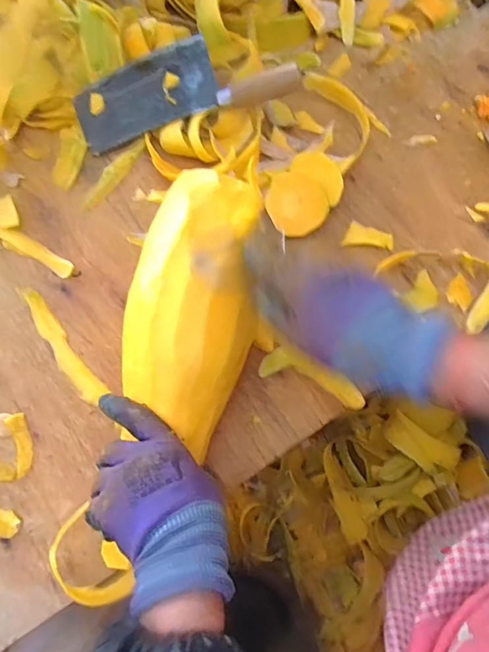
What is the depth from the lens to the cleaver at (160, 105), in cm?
55.9
